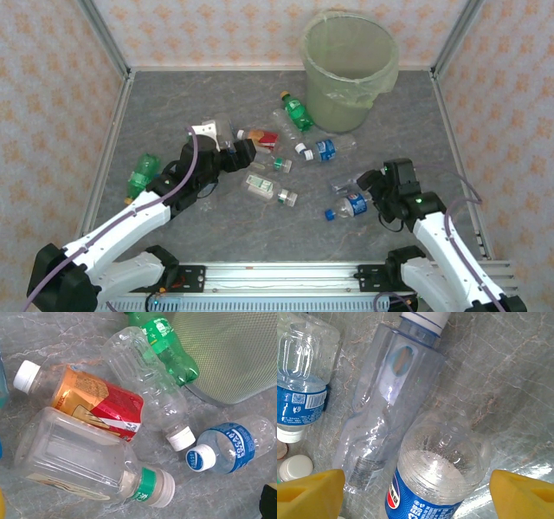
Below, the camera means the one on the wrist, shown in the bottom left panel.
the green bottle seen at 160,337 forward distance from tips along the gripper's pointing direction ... 29.1 cm.
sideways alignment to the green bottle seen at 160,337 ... Right: 4.0 cm.
